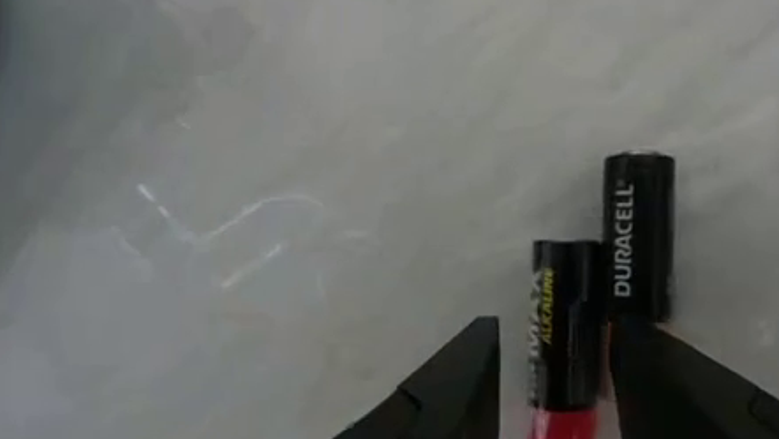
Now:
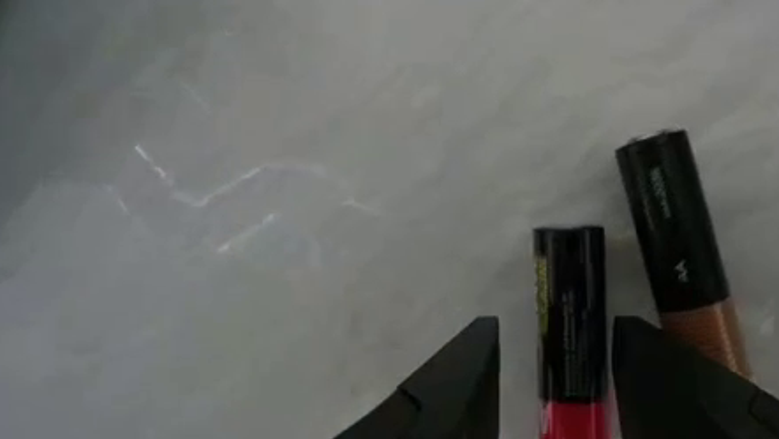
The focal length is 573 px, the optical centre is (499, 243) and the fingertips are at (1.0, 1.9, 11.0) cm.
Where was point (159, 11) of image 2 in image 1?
[150, 59]
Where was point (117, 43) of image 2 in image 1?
[111, 92]
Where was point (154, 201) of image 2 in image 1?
[157, 240]
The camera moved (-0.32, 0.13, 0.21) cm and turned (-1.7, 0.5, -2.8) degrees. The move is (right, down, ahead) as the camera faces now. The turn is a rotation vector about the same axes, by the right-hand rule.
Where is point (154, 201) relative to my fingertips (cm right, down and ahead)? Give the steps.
Match in image 1: (157, 240)
Lens distortion: small
With the camera's turn undone = (157, 240) rotated by (1.7, -0.5, 2.8) degrees = (151, 206)
Shift in y = 206 - 201 = 5 px, too small to triangulate
Estimated depth ≈ 13.1 cm
Right of the camera = (x - centre x) * depth / focal length = (154 - 499) * 13.1 / 573 = -7.9 cm
Down from the camera = (y - centre y) * depth / focal length = (201 - 243) * 13.1 / 573 = -1.0 cm
From the fingertips = (right, down, depth) - fingertips = (-7.9, -1.0, 13.1) - (1.0, 1.9, 11.0) = (-8.9, -2.9, 2.1) cm
Between the fingers? no
